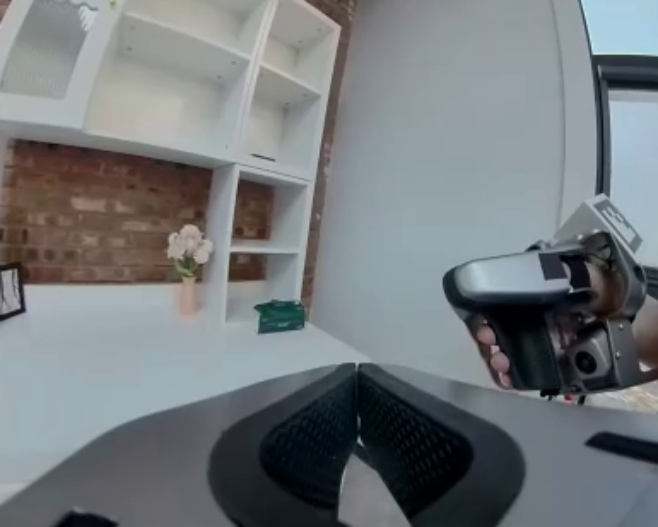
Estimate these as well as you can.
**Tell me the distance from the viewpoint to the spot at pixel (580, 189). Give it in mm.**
About 540 mm

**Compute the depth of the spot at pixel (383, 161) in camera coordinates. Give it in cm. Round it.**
About 107 cm

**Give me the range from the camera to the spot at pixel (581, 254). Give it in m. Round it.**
About 0.14 m

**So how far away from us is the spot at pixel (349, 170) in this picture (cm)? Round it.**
About 123 cm

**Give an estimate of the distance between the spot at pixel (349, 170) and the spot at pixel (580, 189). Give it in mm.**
About 977 mm

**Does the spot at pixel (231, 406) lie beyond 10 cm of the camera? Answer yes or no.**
No

